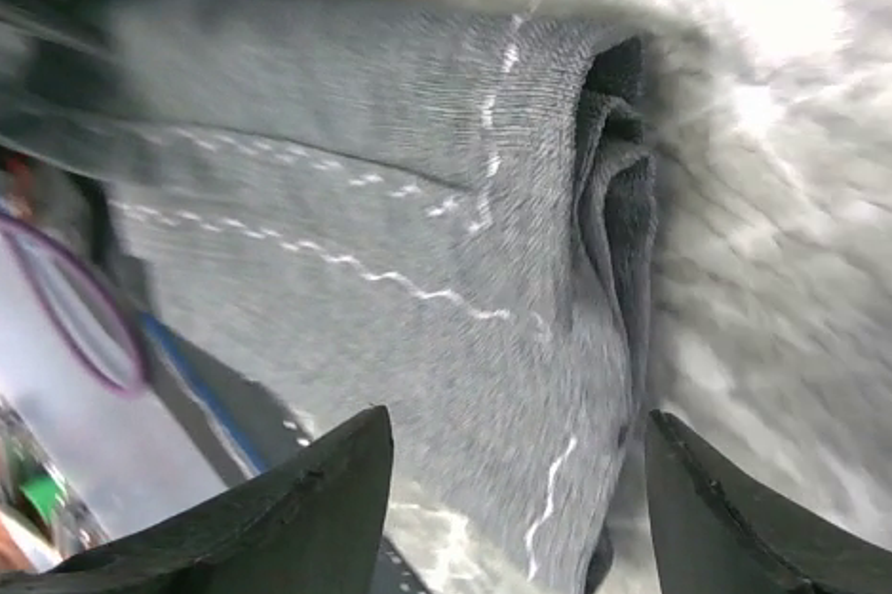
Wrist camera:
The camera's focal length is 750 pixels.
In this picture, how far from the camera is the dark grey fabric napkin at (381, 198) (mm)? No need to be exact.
I'd say 201 millimeters.
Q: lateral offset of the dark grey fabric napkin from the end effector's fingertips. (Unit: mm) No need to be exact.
39 millimeters left to line up with the dark grey fabric napkin.
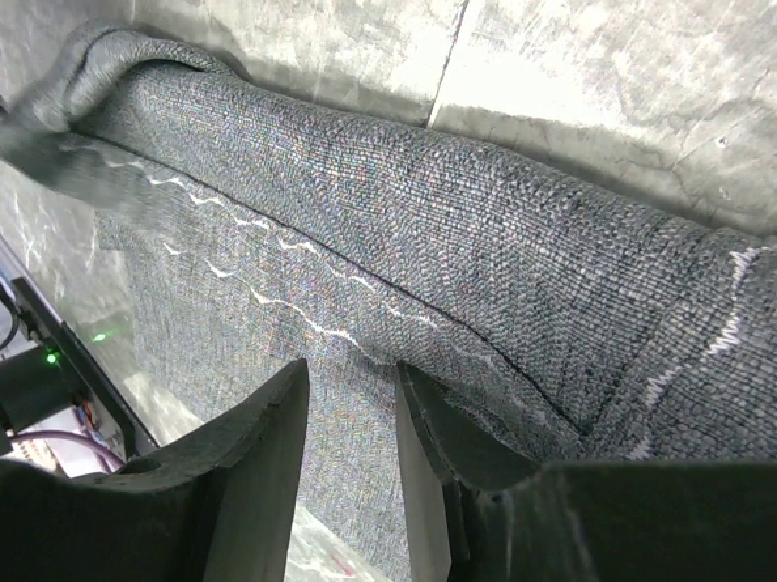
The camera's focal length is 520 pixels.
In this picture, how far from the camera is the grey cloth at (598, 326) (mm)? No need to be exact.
I'd say 89 millimeters.
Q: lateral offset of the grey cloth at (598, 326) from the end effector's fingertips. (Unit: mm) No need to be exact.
46 millimeters right to line up with the grey cloth at (598, 326).
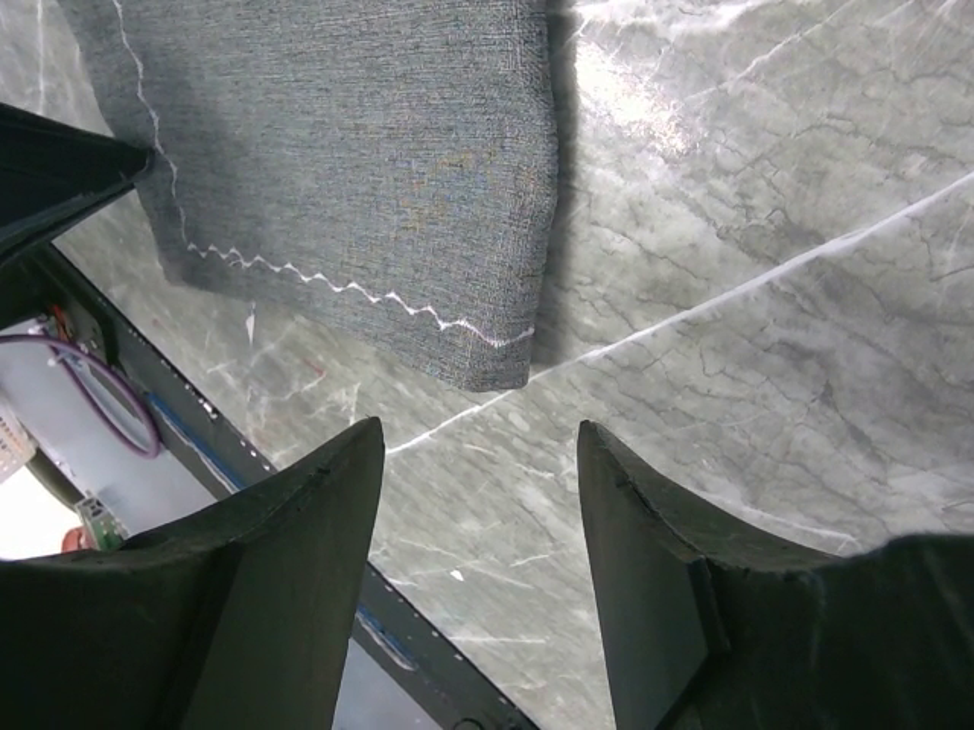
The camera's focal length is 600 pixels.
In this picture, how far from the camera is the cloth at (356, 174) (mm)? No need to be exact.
I'd say 219 millimeters.
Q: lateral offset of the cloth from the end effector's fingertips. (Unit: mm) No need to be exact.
48 millimeters left to line up with the cloth.
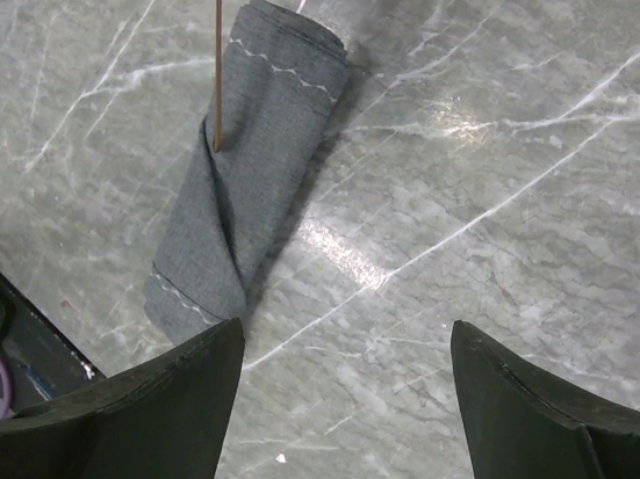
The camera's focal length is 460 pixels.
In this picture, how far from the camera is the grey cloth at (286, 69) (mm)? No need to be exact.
I'd say 293 millimeters.
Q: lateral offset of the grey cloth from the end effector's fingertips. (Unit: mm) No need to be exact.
44 millimeters left to line up with the grey cloth.
